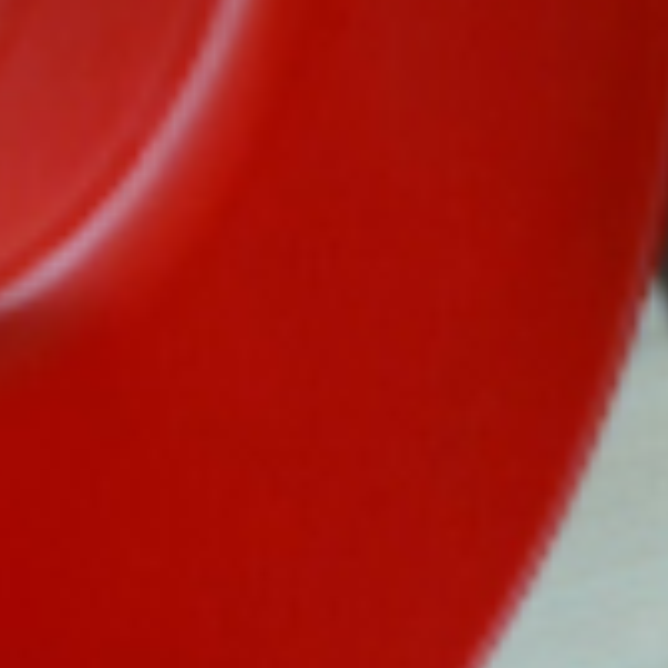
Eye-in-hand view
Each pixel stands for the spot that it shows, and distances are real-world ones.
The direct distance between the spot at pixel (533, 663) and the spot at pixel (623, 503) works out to 2.4 centimeters.
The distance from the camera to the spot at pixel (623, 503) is 16.6 centimeters.
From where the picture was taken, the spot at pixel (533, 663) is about 17.8 centimeters away.
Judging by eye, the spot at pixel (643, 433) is 16.0 centimeters from the camera.
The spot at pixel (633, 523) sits 16.8 centimeters from the camera.
